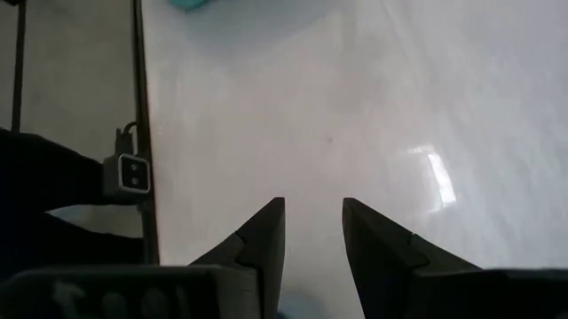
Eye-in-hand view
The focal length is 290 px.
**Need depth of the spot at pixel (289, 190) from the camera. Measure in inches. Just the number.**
12.6

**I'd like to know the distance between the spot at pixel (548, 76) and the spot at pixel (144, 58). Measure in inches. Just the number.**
19.6

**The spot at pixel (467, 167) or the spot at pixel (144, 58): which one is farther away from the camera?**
spot at pixel (144, 58)

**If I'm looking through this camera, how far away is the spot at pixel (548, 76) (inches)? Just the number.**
10.9

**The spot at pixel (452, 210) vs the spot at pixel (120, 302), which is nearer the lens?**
spot at pixel (120, 302)

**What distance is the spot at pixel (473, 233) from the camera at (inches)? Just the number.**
10.3

